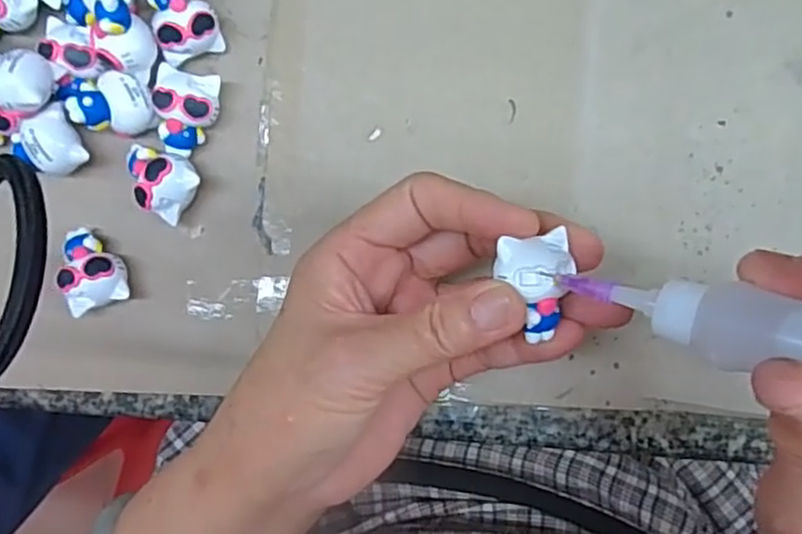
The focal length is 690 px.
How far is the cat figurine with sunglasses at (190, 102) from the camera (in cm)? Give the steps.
Opposite edges: (184, 71), (184, 155)
Real size ≈ 3.5 cm
Apparent size = 155 − 71 = 84 px
Distance = focal length × real size / apparent size = 690 × 3.5 / 84 = 28.8 cm
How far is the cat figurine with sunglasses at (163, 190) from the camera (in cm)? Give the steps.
Opposite edges: (127, 156), (195, 197)
Real size ≈ 3.3 cm
Apparent size = √((195 − 127)² + (197 − 156)²) = 79 px
Distance = focal length × real size / apparent size = 690 × 3.3 / 79 = 28.8 cm
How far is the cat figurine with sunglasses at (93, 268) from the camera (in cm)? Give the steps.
Opposite edges: (82, 227), (82, 317)
Real size ≈ 3.7 cm
Apparent size = 317 − 227 = 90 px
Distance = focal length × real size / apparent size = 690 × 3.7 / 90 = 28.4 cm
